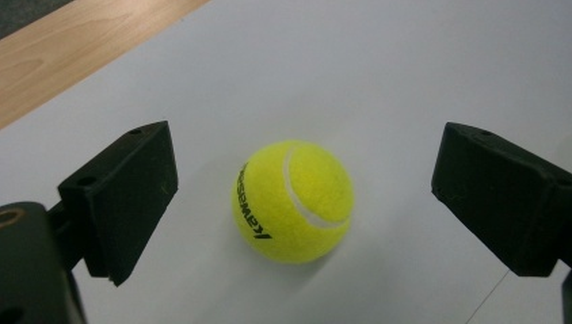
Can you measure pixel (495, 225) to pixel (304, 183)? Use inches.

Around 3.0 inches.

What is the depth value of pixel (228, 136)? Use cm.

Looks like 20.9 centimetres.

